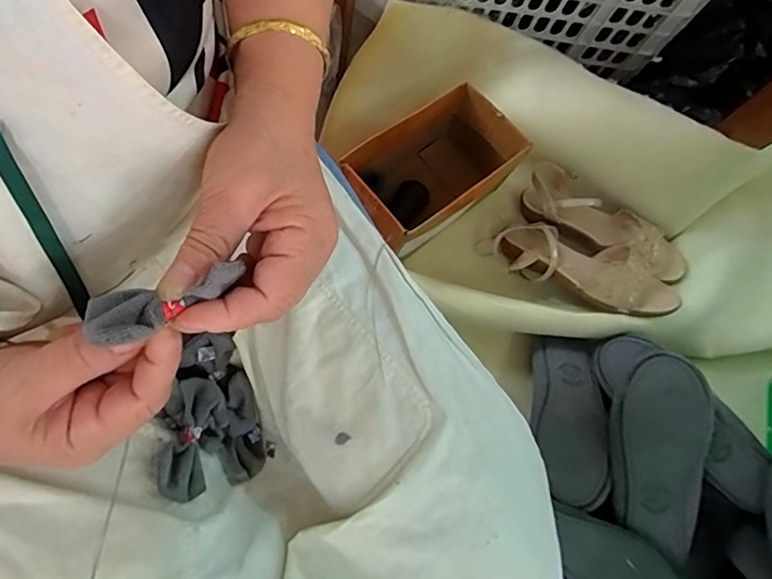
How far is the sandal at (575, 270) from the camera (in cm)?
76.0
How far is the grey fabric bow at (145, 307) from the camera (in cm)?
23.0
